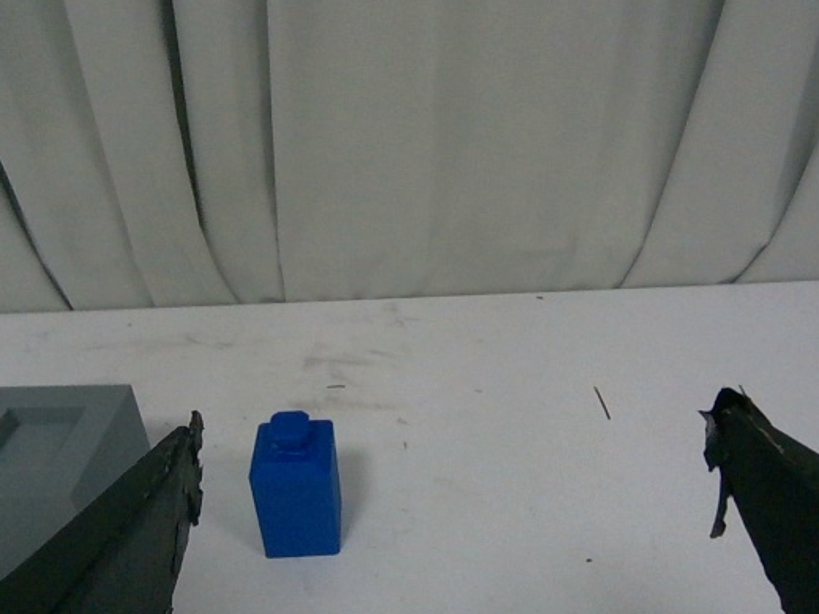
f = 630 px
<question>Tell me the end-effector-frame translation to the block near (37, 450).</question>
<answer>Left by 21.2 centimeters, down by 19.9 centimeters, forward by 19.5 centimeters</answer>
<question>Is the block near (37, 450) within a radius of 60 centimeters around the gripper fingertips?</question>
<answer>Yes</answer>
